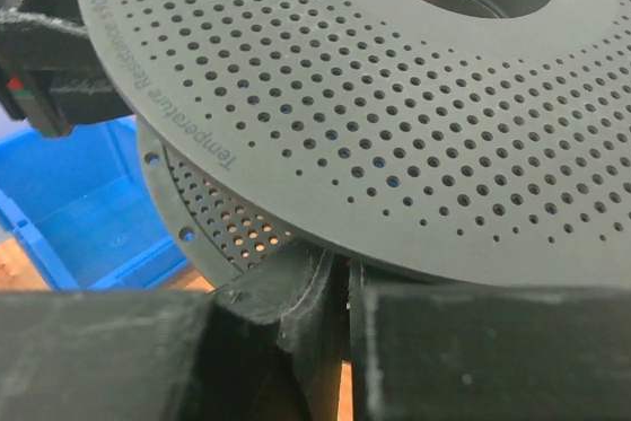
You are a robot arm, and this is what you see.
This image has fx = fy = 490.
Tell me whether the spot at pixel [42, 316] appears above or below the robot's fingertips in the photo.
below

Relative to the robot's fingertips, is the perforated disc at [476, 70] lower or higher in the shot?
higher

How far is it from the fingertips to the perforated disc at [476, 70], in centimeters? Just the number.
6.3

